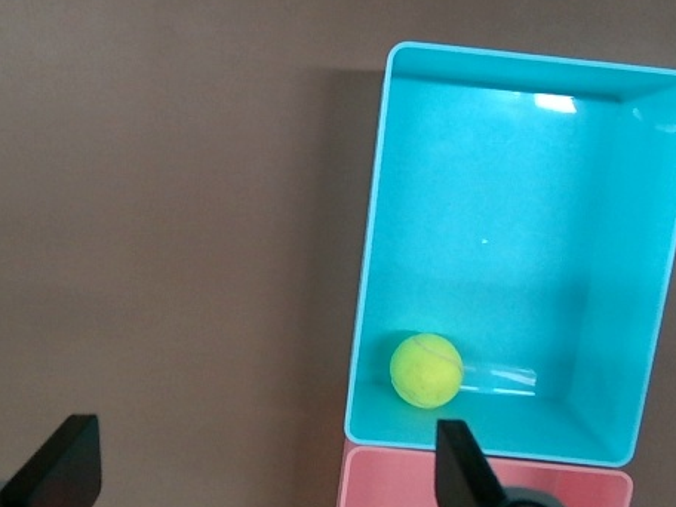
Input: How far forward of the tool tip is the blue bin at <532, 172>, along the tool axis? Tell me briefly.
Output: It's 0.378m.
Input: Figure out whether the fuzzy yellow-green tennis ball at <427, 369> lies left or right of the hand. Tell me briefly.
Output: Hmm, right.
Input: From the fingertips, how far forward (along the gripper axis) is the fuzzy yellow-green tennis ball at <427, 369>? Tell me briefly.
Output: Approximately 0.339m.
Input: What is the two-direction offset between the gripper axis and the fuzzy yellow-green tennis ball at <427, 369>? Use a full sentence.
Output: It's 0.119m to the right and 0.112m down in the gripper's frame.
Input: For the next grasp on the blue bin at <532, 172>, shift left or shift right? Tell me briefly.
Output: right
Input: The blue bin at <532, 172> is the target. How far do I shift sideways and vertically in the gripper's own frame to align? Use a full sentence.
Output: It's 0.222m to the right and 0.063m up in the gripper's frame.
